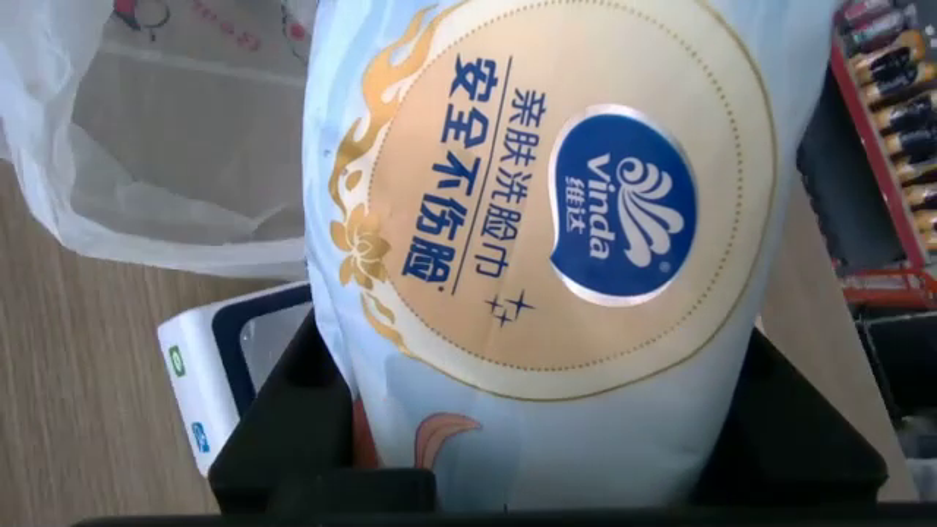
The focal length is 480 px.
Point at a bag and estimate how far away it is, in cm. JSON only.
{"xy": [551, 141], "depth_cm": 6.4}
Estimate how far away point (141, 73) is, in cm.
32.4
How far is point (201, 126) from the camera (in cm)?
34.5
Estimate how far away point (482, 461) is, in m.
0.073
